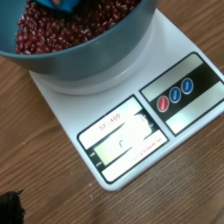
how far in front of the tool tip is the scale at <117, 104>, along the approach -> around 130 millimeters
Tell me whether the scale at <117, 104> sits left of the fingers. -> yep
